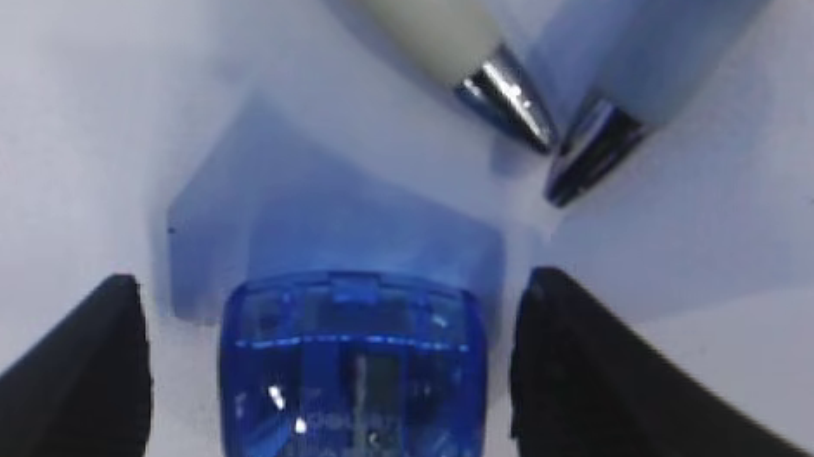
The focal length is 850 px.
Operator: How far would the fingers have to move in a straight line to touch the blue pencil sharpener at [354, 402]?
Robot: about 1.5 cm
